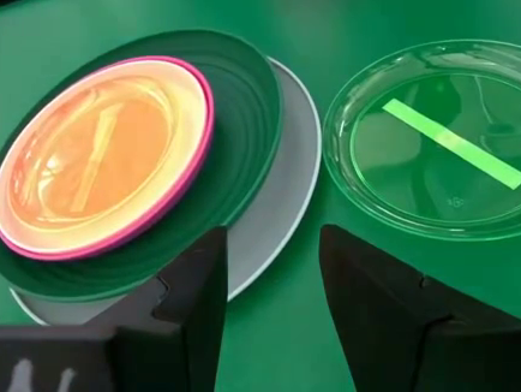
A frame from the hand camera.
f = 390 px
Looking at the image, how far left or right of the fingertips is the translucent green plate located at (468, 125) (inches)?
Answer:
It's 5.5 in right.
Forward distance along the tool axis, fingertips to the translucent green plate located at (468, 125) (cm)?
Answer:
14.9 cm ahead.
